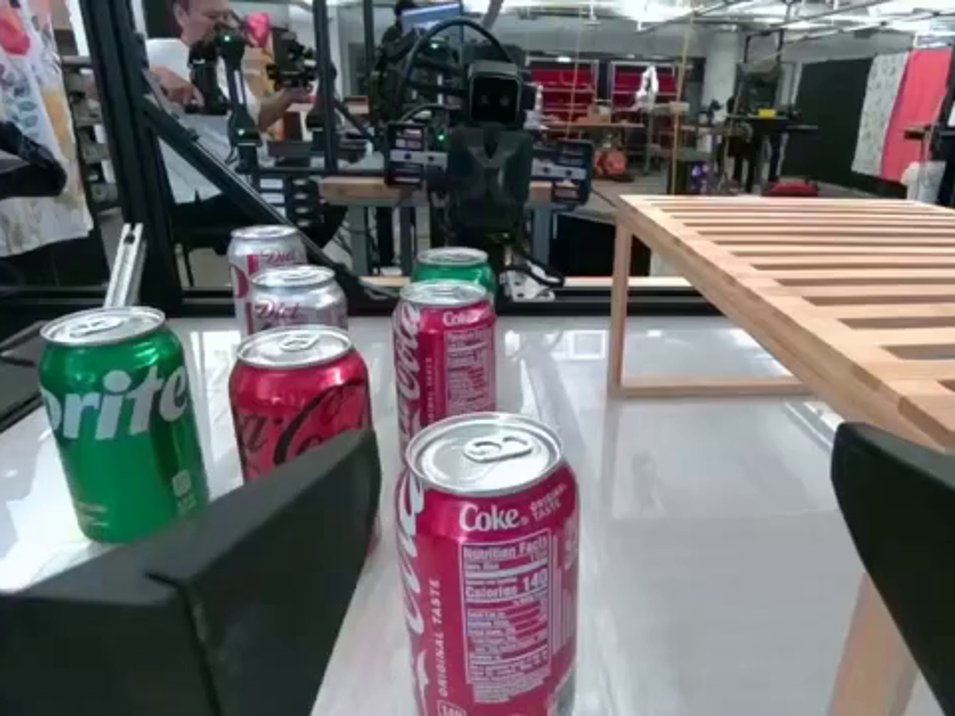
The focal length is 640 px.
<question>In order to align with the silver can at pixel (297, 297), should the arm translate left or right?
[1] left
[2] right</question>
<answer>[1]</answer>
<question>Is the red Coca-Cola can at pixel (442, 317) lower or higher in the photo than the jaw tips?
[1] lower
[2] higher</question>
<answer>[2]</answer>
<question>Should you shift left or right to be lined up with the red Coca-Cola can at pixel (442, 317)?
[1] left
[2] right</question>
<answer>[1]</answer>
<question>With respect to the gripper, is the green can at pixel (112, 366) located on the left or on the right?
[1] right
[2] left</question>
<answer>[2]</answer>
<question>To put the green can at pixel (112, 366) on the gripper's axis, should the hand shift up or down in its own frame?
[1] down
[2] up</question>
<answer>[1]</answer>
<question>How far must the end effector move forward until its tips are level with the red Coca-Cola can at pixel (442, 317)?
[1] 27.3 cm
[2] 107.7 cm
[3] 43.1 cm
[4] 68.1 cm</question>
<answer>[1]</answer>
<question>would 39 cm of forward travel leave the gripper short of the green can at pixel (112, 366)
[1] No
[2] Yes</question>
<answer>[1]</answer>
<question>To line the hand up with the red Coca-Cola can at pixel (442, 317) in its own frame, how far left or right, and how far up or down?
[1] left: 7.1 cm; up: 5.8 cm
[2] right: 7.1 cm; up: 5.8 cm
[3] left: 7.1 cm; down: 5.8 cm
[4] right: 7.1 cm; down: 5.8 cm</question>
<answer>[3]</answer>
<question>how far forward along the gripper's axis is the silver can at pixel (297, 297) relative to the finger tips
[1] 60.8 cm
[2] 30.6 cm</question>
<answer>[2]</answer>
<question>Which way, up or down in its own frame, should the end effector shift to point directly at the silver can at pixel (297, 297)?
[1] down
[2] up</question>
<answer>[1]</answer>
